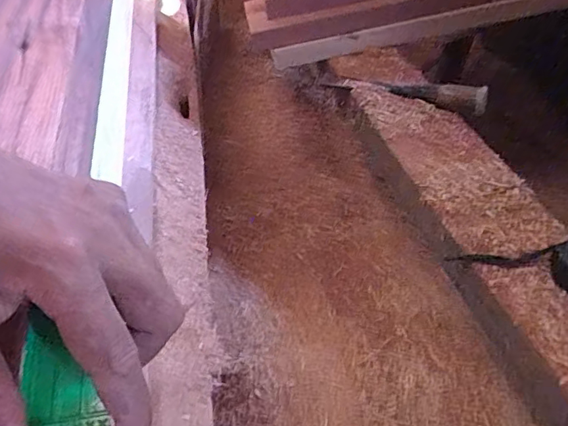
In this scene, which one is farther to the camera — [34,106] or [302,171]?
[302,171]

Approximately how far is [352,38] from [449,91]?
0.211 metres

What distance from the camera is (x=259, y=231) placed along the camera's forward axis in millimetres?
924

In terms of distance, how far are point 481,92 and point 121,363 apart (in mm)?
633

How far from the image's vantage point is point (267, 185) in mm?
1008

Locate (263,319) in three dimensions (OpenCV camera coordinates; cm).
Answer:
(-3.1, 15.8, 76.0)

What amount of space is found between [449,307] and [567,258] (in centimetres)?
26.1

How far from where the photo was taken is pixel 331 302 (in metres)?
0.803

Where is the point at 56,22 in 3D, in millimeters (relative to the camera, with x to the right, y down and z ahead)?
(-194, -162, 436)

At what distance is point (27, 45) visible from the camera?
0.399 m

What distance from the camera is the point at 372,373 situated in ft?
2.087

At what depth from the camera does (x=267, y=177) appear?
1017 mm

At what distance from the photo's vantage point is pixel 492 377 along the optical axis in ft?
2.033

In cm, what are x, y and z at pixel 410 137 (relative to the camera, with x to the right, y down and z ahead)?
(17.2, -10.2, 69.5)

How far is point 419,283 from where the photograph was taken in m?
0.803

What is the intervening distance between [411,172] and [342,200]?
0.344 meters

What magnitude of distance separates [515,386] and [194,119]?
579 mm

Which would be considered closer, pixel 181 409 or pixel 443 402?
pixel 181 409

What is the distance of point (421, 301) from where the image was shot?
76.2 cm

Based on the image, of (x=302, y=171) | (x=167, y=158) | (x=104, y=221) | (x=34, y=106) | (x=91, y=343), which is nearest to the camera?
(x=91, y=343)

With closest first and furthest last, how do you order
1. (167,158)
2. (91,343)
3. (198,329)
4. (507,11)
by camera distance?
(91,343), (198,329), (167,158), (507,11)

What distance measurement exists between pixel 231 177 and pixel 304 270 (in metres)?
0.242

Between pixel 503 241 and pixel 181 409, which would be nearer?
pixel 181 409
